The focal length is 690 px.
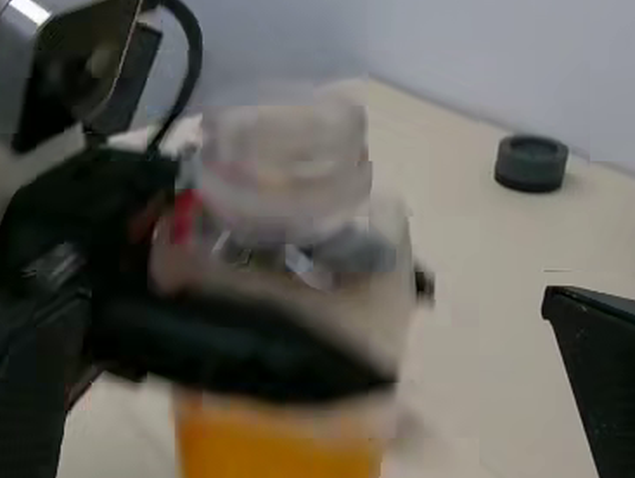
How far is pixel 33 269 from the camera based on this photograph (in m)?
0.17

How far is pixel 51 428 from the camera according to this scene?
82 mm

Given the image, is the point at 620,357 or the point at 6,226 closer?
the point at 620,357

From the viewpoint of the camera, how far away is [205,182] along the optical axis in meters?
0.15

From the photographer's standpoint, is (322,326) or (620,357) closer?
(620,357)

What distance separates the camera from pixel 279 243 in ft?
0.49

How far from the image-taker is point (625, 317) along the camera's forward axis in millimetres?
88

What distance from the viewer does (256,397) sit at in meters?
0.15

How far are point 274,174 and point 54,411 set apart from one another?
0.239 ft

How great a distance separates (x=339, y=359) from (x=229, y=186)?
4.4 centimetres

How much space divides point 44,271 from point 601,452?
129 millimetres

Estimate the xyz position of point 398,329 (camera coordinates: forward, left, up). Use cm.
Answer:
(16.3, -1.9, -2.1)

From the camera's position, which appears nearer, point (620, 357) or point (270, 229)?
point (620, 357)

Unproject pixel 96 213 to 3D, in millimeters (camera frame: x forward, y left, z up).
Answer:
(167, 56, 6)

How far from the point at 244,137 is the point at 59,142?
2.50 inches

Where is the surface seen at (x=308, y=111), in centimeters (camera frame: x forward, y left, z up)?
(14.3, 0.2, 2.7)

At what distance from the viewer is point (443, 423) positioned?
15.70 inches

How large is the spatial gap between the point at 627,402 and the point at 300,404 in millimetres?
80

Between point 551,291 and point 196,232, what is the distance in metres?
0.08

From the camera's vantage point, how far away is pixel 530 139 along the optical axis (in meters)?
0.67

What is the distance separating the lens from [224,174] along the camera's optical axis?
0.14m
